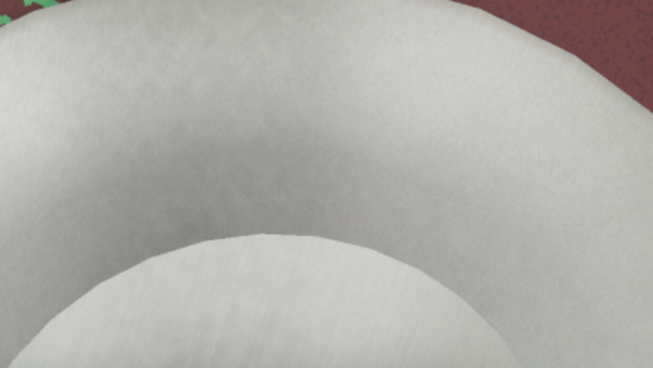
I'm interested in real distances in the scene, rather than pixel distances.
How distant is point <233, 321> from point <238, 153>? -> 37 mm
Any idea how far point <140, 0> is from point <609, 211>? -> 105 mm
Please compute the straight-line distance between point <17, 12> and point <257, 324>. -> 84 mm
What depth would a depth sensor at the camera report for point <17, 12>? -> 136 mm
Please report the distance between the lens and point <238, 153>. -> 137 mm
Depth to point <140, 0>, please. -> 120 mm
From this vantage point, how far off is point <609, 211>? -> 147 mm
